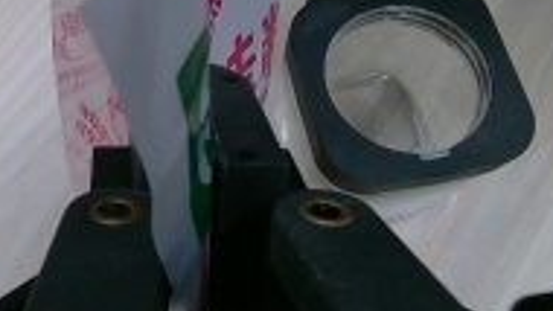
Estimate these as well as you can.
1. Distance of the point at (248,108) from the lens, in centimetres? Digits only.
9.7
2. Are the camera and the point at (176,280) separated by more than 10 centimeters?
no
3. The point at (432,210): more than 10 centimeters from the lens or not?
yes
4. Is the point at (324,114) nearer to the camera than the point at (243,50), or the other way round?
point at (243,50)
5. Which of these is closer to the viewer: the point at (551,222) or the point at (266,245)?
point at (266,245)
